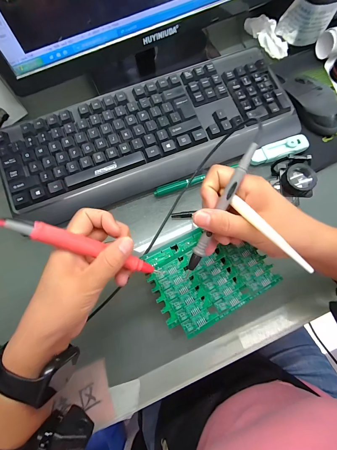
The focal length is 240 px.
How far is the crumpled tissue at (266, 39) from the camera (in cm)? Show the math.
Edge pixels: (249, 17), (286, 56)
Physical size parallel to the image plane ≈ 9.5 cm
Size in pixels = √((286 − 249)² + (56 − 17)²) = 54 px
Distance from the camera = focal length × physical size ÷ size in pixels = 240 × 9.5 ÷ 54 = 42.2 cm
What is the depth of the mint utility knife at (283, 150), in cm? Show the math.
Edge pixels: (251, 162), (309, 142)
Physical size parallel to the image plane ≈ 9.2 cm
Size in pixels = √((309 − 251)² + (162 − 142)²) = 61 px
Distance from the camera = focal length × physical size ÷ size in pixels = 240 × 9.2 ÷ 61 = 36.2 cm
